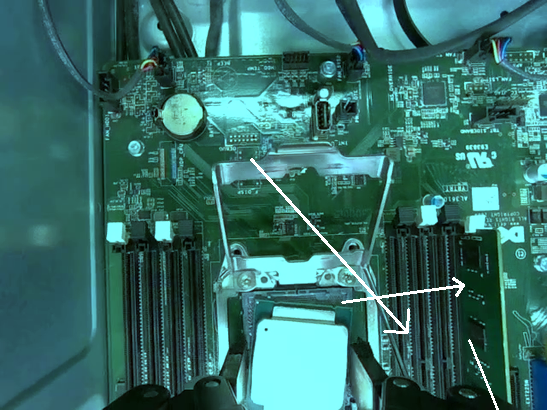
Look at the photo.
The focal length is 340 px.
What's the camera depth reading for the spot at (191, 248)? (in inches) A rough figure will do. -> Around 6 in.
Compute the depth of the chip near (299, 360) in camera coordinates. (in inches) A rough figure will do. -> Around 6 in.
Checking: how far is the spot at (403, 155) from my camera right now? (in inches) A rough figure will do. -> Around 6 in.
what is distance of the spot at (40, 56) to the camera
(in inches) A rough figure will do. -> Around 5 in.
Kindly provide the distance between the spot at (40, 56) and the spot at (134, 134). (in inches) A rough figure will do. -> Around 2 in.
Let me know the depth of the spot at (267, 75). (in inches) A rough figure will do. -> Around 6 in.
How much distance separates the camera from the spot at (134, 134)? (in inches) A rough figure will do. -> Around 6 in.
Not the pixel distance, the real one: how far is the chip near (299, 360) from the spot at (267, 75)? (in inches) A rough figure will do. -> Around 5 in.
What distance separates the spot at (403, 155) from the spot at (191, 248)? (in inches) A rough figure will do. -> Around 4 in.
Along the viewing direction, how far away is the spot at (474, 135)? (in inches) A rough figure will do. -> Around 6 in.
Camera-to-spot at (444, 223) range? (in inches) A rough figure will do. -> Around 6 in.
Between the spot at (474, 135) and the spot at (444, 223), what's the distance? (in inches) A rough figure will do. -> Around 2 in.
